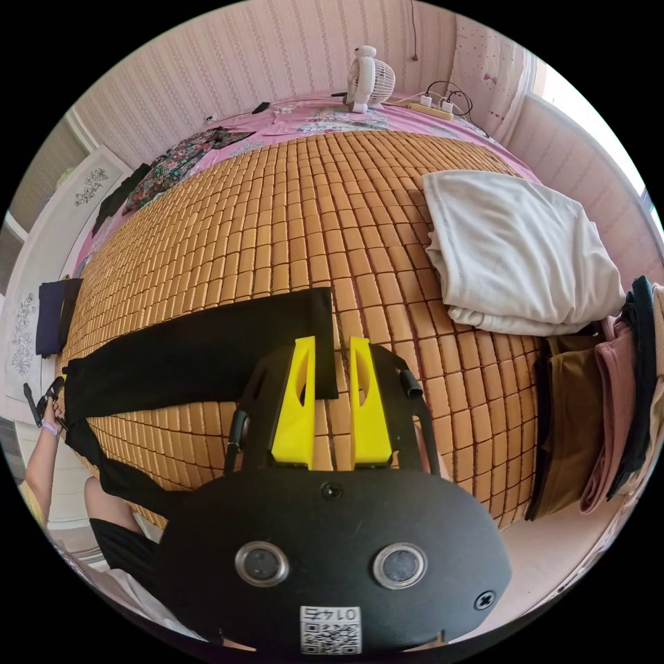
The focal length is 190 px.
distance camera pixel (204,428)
17.9 centimeters
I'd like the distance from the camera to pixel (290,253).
22.8 centimeters
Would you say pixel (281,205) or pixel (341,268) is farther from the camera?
Pixel (281,205)
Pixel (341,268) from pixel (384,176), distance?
21.7 centimeters
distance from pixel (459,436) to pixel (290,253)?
28.3 centimeters
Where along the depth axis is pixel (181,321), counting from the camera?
21.1 centimeters
